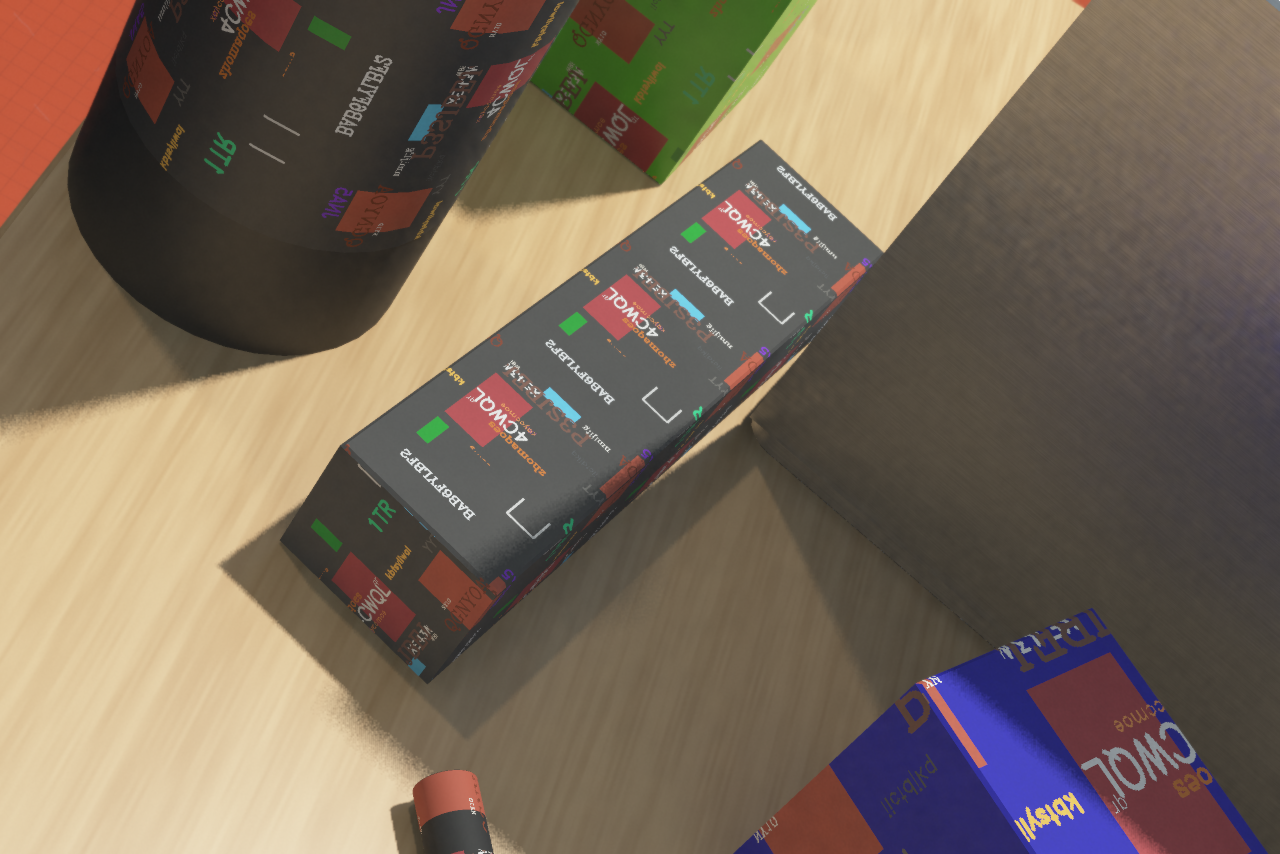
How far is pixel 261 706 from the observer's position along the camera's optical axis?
0.486 metres

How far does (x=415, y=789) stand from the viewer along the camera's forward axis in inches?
19.02

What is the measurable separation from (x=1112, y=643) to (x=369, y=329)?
0.662 feet

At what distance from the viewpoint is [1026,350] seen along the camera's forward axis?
1.695 ft

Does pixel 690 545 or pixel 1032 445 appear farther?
pixel 690 545

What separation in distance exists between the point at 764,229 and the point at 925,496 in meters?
0.084

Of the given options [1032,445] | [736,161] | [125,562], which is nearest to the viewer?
[125,562]

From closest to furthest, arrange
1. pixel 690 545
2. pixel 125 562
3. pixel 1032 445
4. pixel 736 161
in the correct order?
pixel 125 562 → pixel 1032 445 → pixel 690 545 → pixel 736 161

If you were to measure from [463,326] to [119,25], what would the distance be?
1.112 m

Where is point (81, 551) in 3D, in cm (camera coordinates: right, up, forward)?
(-12.1, -2.7, 48.8)

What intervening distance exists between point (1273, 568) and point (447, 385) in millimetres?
193

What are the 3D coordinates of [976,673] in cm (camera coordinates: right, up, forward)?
(6.9, -5.0, 46.0)

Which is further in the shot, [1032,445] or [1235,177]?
[1032,445]

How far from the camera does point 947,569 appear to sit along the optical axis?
0.594 meters

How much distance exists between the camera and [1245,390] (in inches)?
18.99

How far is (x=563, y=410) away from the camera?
20.68 inches

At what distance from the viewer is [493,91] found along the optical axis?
49.6cm

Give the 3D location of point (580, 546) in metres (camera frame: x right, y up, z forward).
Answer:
(-0.015, -0.029, 0.553)

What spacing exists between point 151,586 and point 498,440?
83 millimetres

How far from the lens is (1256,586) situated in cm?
52.3

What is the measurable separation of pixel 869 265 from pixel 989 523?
3.37 inches

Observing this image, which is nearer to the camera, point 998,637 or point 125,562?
point 125,562

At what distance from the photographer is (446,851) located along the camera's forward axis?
472mm
